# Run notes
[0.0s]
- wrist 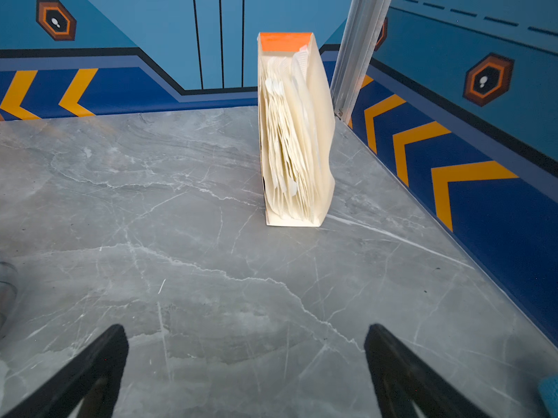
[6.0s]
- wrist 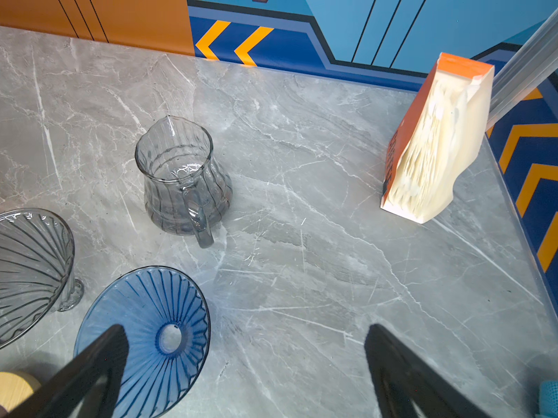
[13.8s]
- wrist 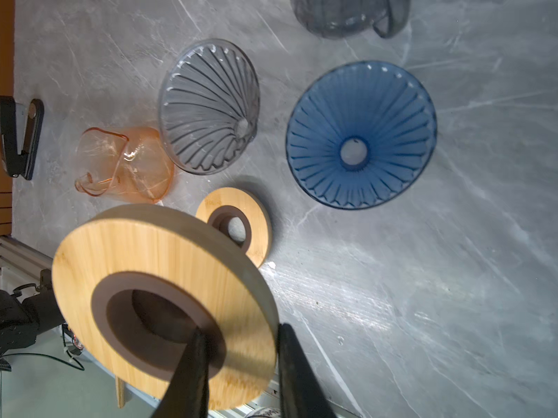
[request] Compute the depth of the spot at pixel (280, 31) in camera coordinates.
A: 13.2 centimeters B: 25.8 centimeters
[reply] B
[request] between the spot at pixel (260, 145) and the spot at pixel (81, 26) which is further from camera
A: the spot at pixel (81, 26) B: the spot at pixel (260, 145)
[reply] A
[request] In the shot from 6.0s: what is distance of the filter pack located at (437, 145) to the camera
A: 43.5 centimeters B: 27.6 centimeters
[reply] B
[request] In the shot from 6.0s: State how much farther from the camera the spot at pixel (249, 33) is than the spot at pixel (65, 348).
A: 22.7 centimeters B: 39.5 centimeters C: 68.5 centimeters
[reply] A
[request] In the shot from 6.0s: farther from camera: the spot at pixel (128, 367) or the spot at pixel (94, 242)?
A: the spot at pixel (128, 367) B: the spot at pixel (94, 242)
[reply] B
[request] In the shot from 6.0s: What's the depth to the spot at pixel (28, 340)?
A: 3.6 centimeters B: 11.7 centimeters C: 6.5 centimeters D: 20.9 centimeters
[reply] D
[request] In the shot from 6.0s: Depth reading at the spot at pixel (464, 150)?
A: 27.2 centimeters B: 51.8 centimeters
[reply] A
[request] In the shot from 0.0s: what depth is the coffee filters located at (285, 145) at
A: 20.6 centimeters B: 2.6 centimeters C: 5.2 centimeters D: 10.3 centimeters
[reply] A
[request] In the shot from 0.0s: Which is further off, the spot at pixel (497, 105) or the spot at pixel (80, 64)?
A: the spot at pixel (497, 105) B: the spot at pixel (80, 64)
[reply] B
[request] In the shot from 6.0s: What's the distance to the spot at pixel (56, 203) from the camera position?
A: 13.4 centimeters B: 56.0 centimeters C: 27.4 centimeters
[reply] C
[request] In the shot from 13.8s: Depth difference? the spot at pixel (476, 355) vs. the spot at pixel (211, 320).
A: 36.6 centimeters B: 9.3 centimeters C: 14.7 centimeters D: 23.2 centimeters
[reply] C
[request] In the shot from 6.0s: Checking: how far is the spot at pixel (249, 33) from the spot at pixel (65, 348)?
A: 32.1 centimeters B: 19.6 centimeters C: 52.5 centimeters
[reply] C
